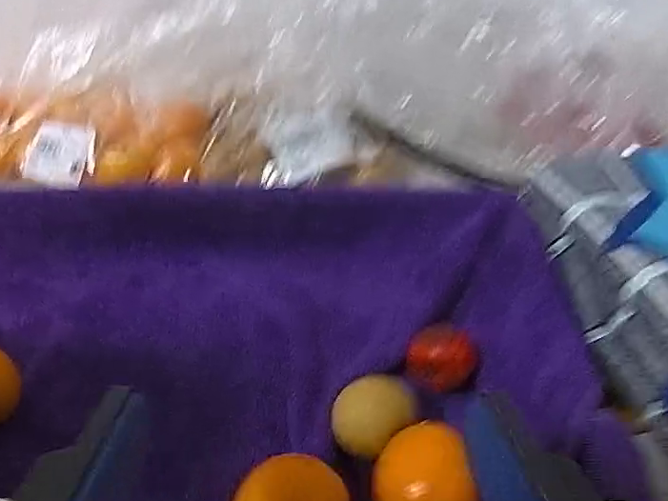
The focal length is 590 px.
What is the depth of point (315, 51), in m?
0.342
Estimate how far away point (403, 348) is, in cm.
21.9
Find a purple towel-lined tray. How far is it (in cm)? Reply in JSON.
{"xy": [240, 310], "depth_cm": 24.7}
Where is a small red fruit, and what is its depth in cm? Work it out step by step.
Pixel: (441, 357)
Opposite edges: (412, 339), (470, 375)
Apparent size = sqrt((470 - 412)**2 + (375 - 339)**2) = 68 px
Physical size ~ 2.5 cm
Distance from the camera = focal length * physical size / apparent size = 590 * 2.5 / 68 = 21.7 cm
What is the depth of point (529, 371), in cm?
19.1
